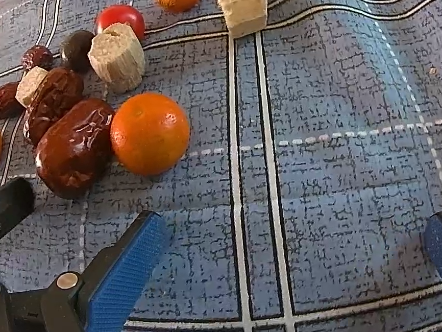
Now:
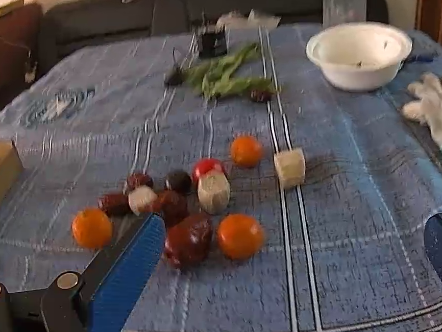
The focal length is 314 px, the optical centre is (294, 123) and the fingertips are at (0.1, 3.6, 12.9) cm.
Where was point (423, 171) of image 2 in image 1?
out of view
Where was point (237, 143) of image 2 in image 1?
out of view
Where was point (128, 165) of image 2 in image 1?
[34, 39]
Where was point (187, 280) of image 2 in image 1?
[82, 217]
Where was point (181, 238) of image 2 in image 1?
[57, 148]
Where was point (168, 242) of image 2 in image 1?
[39, 158]
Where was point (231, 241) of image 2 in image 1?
[132, 144]
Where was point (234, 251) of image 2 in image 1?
[138, 162]
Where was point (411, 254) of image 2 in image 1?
out of view
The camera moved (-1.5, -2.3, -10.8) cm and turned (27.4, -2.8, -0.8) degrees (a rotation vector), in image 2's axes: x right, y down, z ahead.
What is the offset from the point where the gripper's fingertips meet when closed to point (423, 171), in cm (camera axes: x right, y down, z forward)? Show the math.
Match in image 1: out of view, so can't triangulate
Estimated depth ≈ 26.1 cm
Right of the camera ≈ 11.6 cm
Down from the camera ≈ 4.3 cm
From the fingertips = (right, down, depth) − fingertips = (11.6, 4.3, 26.1) − (0.1, 3.6, 12.9) = (11.5, 0.7, 13.2) cm
Between the fingers? no
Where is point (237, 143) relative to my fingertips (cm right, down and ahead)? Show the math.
Match in image 1: out of view, so can't triangulate
Estimated depth ≈ 29.4 cm
Right of the camera = (x − centre x) × depth ÷ focal length = (237 − 294) × 29.4 ÷ 314 = -5.3 cm
Down from the camera = (y − centre y) × depth ÷ focal length = (143 − 123) × 29.4 ÷ 314 = 1.9 cm
From the fingertips = (right, down, depth) − fingertips = (-5.3, 1.9, 29.4) − (0.1, 3.6, 12.9) = (-5.4, -1.7, 16.5) cm
Between the fingers? no
